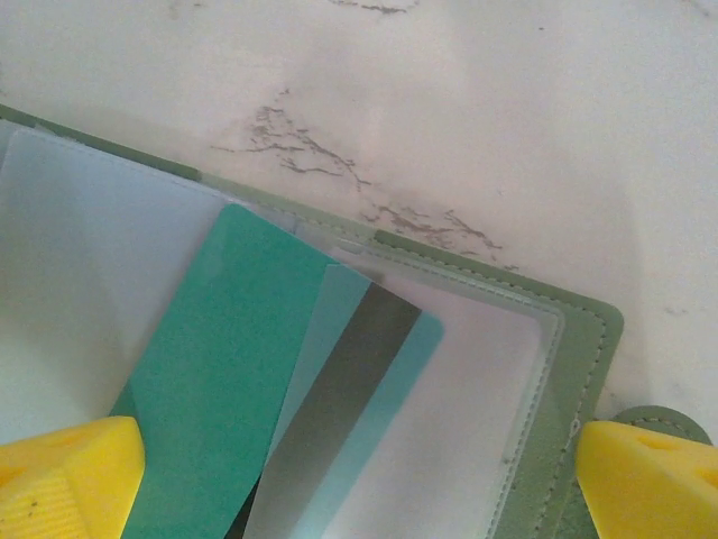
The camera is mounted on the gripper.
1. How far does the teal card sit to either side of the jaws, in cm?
left 2.9
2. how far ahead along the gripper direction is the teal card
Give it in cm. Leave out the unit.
0.7
